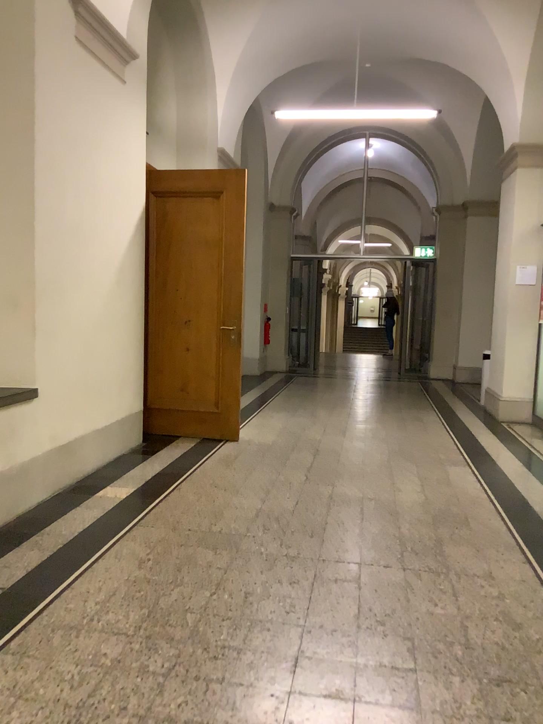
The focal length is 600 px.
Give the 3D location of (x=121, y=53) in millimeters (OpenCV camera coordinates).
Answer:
(-1080, -2181, 4359)

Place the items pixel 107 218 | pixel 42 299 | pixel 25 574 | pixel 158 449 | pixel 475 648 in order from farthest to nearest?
pixel 158 449, pixel 107 218, pixel 42 299, pixel 25 574, pixel 475 648

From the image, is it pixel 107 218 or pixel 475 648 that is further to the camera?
pixel 107 218

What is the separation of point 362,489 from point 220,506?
98 centimetres

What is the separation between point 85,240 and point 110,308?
2.05 ft

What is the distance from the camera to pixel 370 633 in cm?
222

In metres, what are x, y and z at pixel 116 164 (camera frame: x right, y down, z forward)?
(-1.14, -1.40, 4.43)

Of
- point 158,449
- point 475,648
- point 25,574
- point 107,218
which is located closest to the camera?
point 475,648

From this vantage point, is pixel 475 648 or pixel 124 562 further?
pixel 124 562

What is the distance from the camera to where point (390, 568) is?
109 inches

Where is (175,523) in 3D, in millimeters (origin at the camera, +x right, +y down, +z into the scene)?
(-514, 915, 3246)

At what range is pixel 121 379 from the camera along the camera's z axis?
470 centimetres

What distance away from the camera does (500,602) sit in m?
2.50

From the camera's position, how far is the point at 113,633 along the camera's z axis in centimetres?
216

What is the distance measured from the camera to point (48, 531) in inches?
121

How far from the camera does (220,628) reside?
2.22 meters

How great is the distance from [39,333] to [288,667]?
234cm

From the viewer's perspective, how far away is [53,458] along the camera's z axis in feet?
12.0

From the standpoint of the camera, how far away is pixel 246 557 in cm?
284

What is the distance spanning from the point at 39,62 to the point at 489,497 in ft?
12.2

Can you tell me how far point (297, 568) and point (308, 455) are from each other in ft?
6.74

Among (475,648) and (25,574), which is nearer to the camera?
(475,648)

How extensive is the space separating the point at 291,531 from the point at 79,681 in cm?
147
